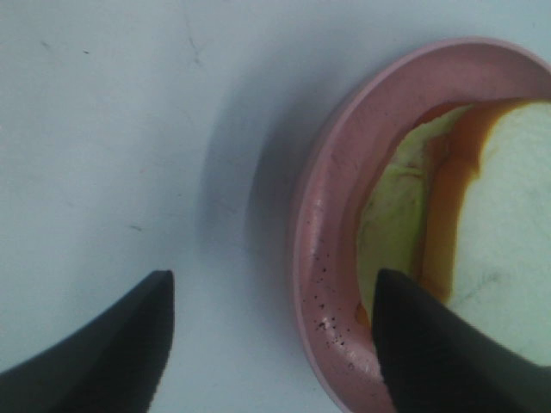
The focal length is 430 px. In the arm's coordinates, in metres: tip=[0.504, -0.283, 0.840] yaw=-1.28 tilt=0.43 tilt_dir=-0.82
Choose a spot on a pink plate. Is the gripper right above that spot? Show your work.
Pink plate: pixel (469, 69)
Spot straight below the gripper: (200, 226)
Error right in the image ≈ 0.136 m
Error up in the image ≈ 0.074 m
Image right, in the arm's axes = (cos(yaw), sin(yaw)) = (cos(-1.28), sin(-1.28)) = (0.287, -0.958)
Image up, in the arm's axes = (-sin(yaw), cos(yaw)) = (0.958, 0.287)
Move = error right × image right + error up × image up = 0.136 × (0.287, -0.958) + 0.074 × (0.958, 0.287) = (0.110, -0.109) m
New position = tip + move = (0.504, -0.283) + (0.110, -0.109) = (0.614, -0.392) m
Distance to move = √(0.110² + (-0.109)²) = 0.155 m
Lined up (within 0.02 m)? 0.155 ≥ 0.02, so no
